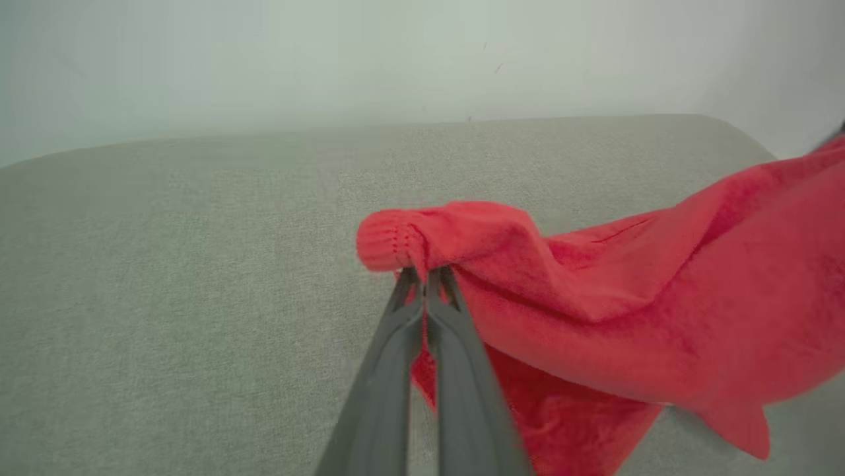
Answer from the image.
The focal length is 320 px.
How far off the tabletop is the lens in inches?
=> 8.5 inches
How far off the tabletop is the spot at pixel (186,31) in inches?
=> 1.8 inches
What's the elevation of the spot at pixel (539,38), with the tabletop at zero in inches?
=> 1.0 inches
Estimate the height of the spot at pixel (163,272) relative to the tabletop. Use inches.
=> 0.0 inches
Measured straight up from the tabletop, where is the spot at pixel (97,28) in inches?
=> 2.2 inches
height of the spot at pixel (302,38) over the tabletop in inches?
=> 1.2 inches
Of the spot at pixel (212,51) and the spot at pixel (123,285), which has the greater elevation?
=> the spot at pixel (212,51)
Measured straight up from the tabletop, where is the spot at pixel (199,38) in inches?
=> 1.4 inches
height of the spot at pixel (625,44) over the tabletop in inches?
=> 0.7 inches
